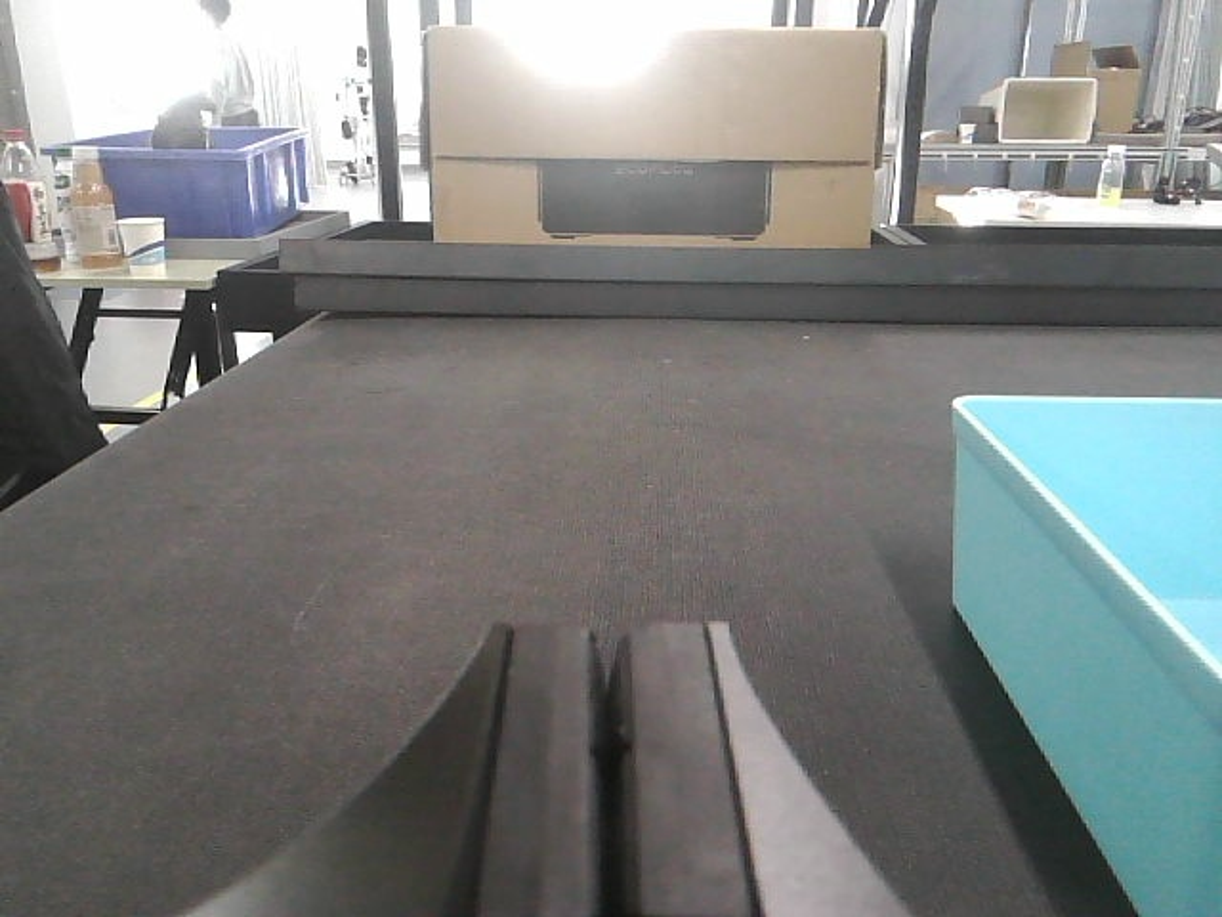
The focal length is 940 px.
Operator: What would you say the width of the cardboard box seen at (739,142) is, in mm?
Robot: Approximately 179 mm.
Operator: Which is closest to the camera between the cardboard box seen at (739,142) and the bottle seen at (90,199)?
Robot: The cardboard box.
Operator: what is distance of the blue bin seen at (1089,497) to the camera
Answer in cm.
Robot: Approximately 44.4 cm.
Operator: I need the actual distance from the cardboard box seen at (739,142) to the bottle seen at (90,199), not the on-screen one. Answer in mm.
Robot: Approximately 1005 mm.
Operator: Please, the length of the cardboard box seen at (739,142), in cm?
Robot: Approximately 45.7 cm.
